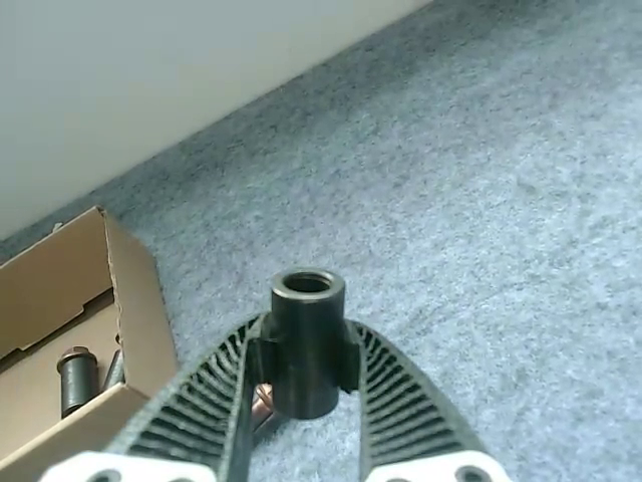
How much greater is the camera distance to the spot at (x=199, y=15) than to the black sleeve located at (x=308, y=377), in m? Return JSON. -> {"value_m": 0.273}
Between the spot at (x=94, y=133) and the black sleeve located at (x=308, y=377), what's the distance, in m? Return JSON. -> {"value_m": 0.394}
Distance of the spot at (x=186, y=223) relative to the spot at (x=557, y=378), in m? Return JSON. -> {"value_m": 0.268}
hey which is further back, the spot at (x=557, y=378) or the spot at (x=94, y=133)
Return JSON. -> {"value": "spot at (x=94, y=133)"}
